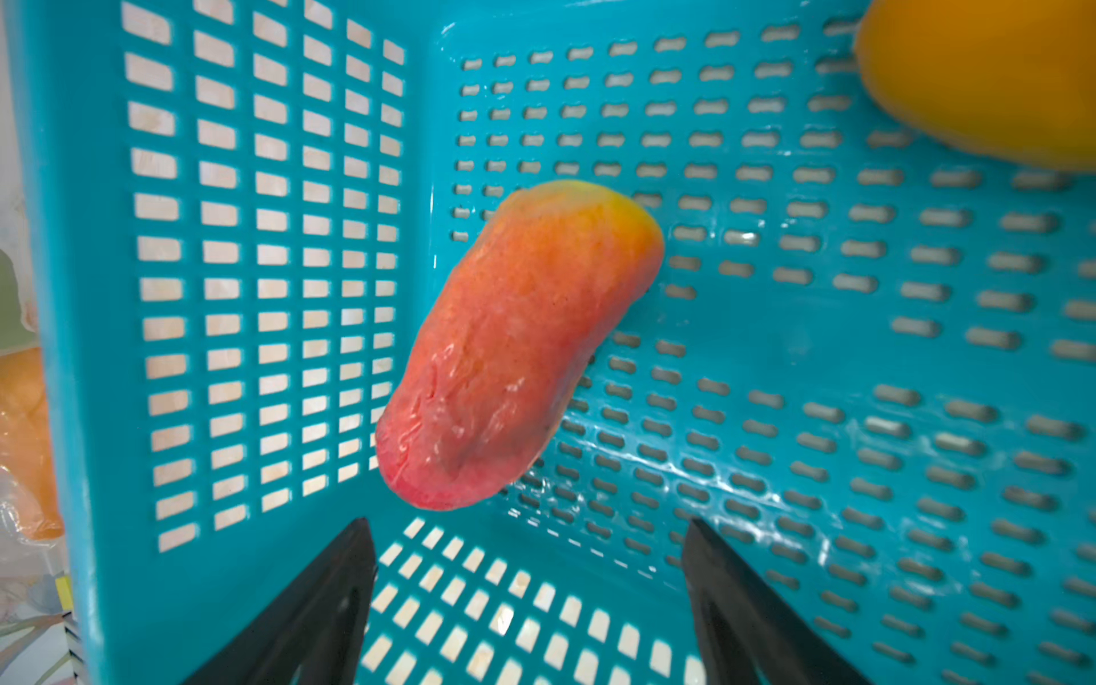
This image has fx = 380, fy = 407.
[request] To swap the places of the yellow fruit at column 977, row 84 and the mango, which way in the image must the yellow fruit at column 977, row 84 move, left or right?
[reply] left
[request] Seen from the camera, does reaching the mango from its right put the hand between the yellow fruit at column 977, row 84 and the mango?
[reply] yes
